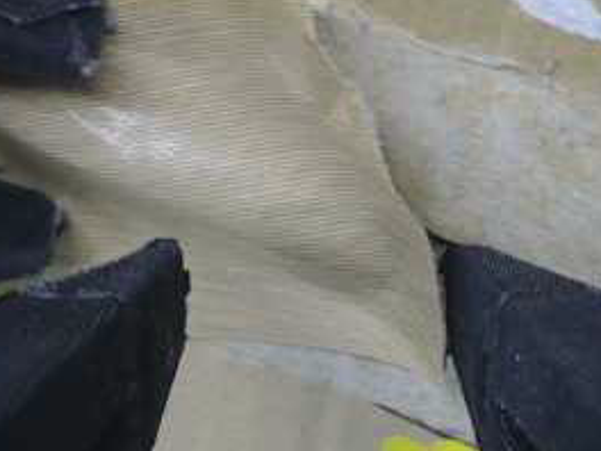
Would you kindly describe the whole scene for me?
The view is a slightly blurry close-up of overlapping tan and beige sheet-like material, some of it finely ridged and some of it paler and mottled. Dark, angular pieces with worn edges reach in from the left and right sides. A bit of bright yellow shows at the bottom edge, and there is a whitish patch in the top right corner.
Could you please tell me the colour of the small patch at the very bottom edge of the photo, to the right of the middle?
Bright yellow.
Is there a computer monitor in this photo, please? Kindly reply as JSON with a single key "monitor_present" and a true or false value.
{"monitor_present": false}
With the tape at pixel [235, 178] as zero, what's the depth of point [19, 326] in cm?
-5.5 cm
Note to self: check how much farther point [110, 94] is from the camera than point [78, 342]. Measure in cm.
6.4 cm
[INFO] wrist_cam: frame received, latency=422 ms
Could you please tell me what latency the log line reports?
422 ms
